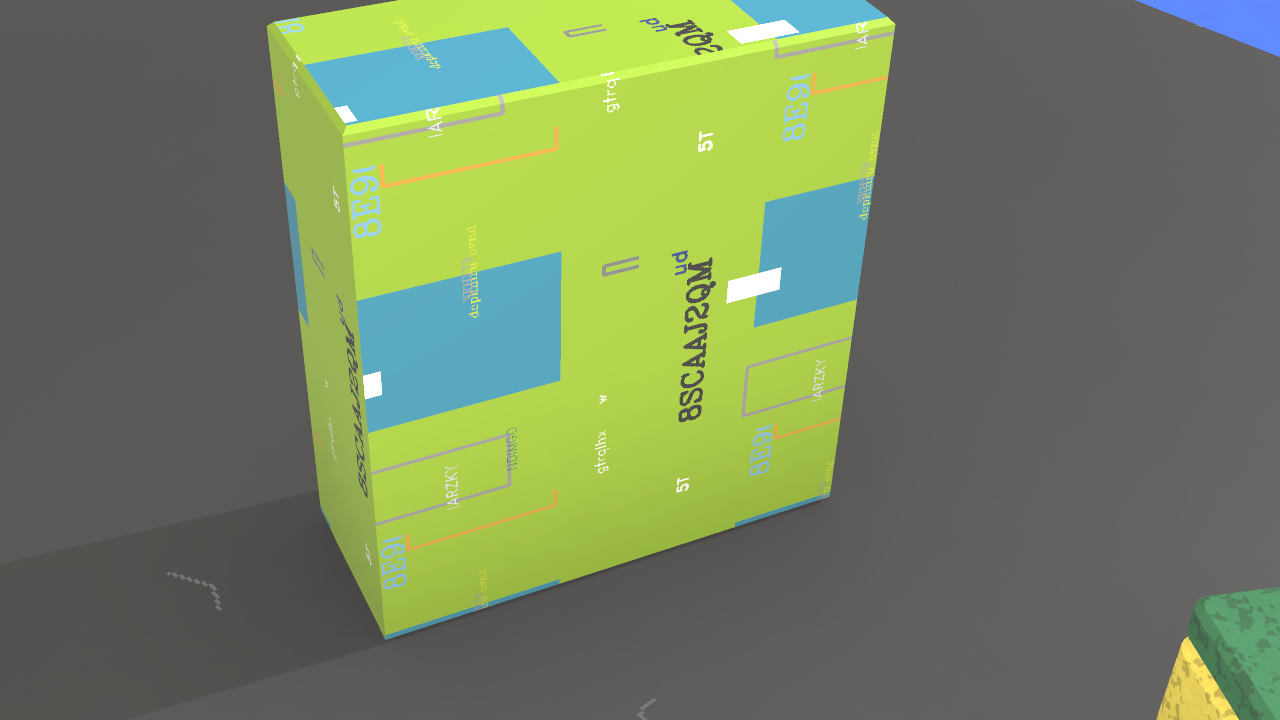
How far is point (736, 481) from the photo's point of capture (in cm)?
25.8

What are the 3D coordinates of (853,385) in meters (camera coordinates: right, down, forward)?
(0.038, 0.005, 0.295)

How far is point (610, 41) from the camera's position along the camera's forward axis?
0.211m

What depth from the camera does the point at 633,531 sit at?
25.3cm

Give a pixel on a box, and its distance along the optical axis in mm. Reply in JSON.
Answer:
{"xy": [571, 275], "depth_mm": 219}

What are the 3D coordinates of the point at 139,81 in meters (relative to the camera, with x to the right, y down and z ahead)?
(-0.113, -0.063, 0.375)

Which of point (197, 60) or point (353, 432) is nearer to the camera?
point (353, 432)

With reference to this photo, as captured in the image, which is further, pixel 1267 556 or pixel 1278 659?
pixel 1267 556

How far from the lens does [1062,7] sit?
42.3cm

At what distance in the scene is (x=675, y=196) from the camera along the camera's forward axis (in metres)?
0.219

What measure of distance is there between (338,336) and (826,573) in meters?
0.086

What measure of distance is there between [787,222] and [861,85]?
0.85 inches

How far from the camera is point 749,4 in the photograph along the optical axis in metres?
0.221

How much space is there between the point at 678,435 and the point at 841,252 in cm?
3.6

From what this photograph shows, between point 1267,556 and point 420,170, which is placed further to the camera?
point 1267,556

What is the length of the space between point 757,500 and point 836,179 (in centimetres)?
5.8

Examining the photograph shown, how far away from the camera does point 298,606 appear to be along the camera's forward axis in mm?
248

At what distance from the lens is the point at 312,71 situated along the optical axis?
202mm
